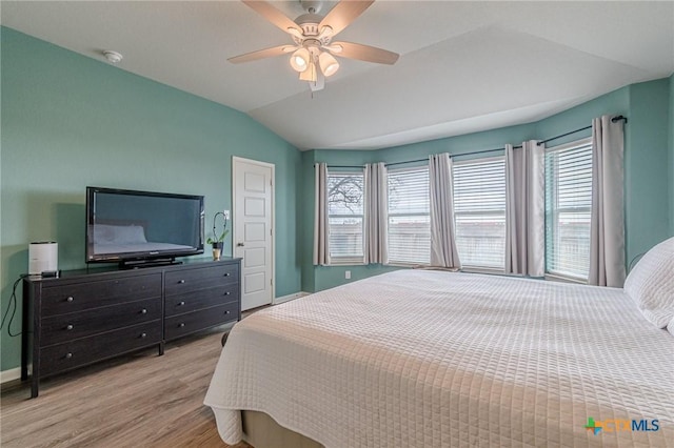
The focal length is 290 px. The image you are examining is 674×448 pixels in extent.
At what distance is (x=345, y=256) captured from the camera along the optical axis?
4.70 m

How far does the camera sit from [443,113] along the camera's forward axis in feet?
10.8

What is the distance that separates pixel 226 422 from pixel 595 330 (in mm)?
1748

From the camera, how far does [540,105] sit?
2.97 meters

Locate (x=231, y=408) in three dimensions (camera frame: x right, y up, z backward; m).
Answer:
(-0.51, -0.89, -1.41)

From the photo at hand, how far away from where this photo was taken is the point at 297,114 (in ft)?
12.3

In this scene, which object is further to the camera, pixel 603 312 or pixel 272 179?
pixel 272 179

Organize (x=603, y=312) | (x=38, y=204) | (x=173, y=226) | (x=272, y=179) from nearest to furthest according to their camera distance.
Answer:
(x=603, y=312)
(x=38, y=204)
(x=173, y=226)
(x=272, y=179)

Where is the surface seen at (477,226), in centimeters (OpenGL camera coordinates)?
(186, -3, -386)

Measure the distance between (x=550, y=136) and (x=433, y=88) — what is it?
1.53 m

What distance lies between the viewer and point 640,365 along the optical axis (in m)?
0.93

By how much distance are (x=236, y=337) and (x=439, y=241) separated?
318 centimetres

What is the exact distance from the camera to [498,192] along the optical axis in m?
3.71

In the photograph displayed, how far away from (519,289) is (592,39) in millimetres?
1873

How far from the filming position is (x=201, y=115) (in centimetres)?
346

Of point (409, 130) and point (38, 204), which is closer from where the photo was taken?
point (38, 204)

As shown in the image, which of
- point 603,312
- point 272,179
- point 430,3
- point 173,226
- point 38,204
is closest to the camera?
point 603,312

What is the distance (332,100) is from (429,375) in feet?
10.3

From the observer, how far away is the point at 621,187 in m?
2.57

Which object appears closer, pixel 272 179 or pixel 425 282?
pixel 425 282

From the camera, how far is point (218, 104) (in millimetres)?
3621

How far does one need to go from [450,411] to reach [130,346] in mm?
2655

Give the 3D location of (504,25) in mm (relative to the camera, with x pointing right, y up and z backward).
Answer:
(1218, 1439, -2117)
